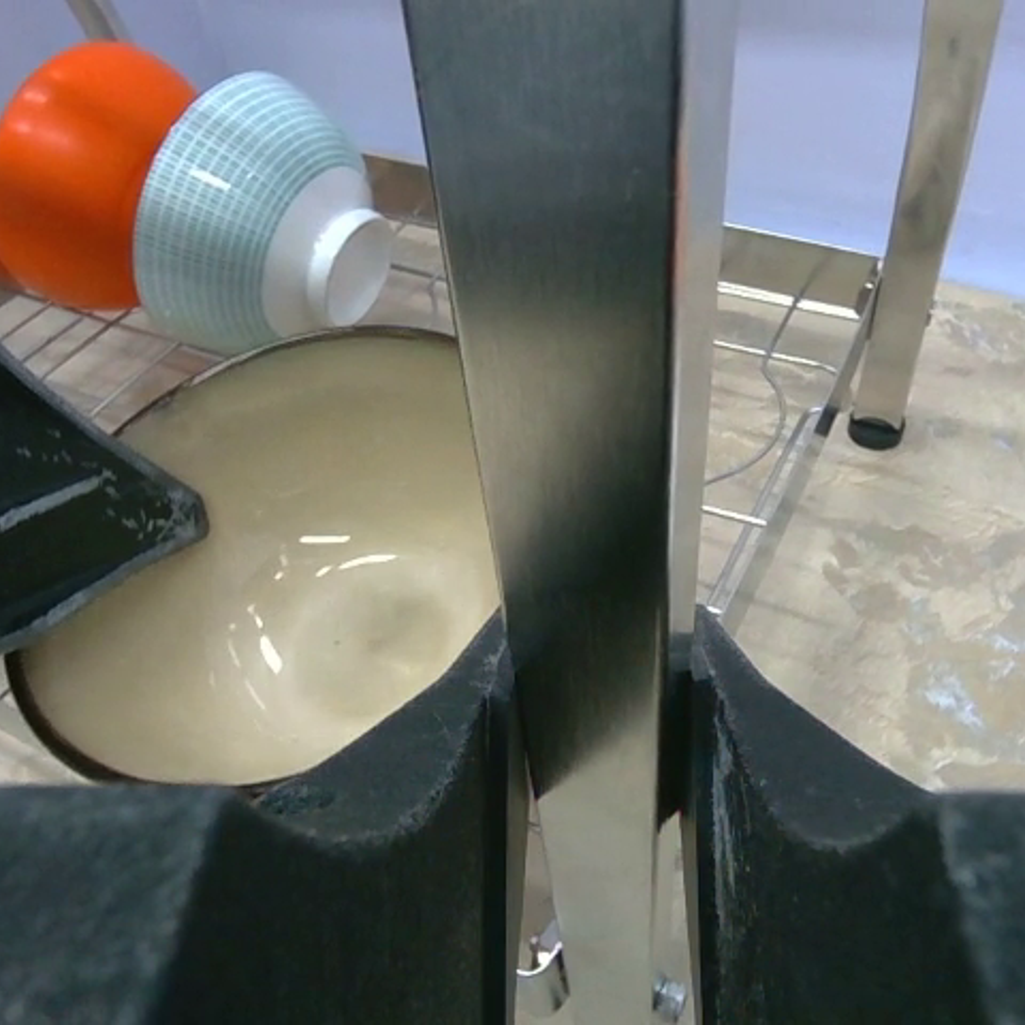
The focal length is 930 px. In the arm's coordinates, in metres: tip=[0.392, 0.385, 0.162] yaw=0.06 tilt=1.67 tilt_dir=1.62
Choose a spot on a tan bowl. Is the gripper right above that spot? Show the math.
Tan bowl: pixel (223, 671)
Spot straight below the gripper: (646, 960)
Gap right in the picture: about -0.104 m
Gap up in the picture: about 0.044 m
Picture right, in the arm's axes = (cos(yaw), sin(yaw)) = (cos(0.06), sin(0.06)) = (0.998, 0.060)
Picture up, in the arm's axes = (-sin(yaw), cos(yaw)) = (-0.060, 0.998)
Move = gap right * picture right + gap up * picture up = -0.104 * (0.998, 0.060) + 0.044 * (-0.060, 0.998) = (-0.106, 0.038) m
New position = tip + move = (0.392, 0.385) + (-0.106, 0.038) = (0.286, 0.423) m
Length of the move = sqrt((-0.106)^2 + 0.038^2) = 0.113 m
Lined up (within 0.02 m)? 0.113 >= 0.02, so no
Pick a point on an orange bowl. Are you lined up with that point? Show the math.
Orange bowl: pixel (86, 122)
Spot straight below the gripper: (646, 960)
Gap right in the picture: about -0.194 m
Gap up in the picture: about 0.251 m
Picture right, in the arm's axes = (cos(yaw), sin(yaw)) = (cos(0.06), sin(0.06)) = (0.998, 0.060)
Picture up, in the arm's axes = (-sin(yaw), cos(yaw)) = (-0.060, 0.998)
Move = gap right * picture right + gap up * picture up = -0.194 * (0.998, 0.060) + 0.251 * (-0.060, 0.998) = (-0.209, 0.239) m
New position = tip + move = (0.392, 0.385) + (-0.209, 0.239) = (0.183, 0.624) m
Length of the move = sqrt((-0.209)^2 + 0.239^2) = 0.317 m
Lined up (within 0.02 m)? 0.317 >= 0.02, so no
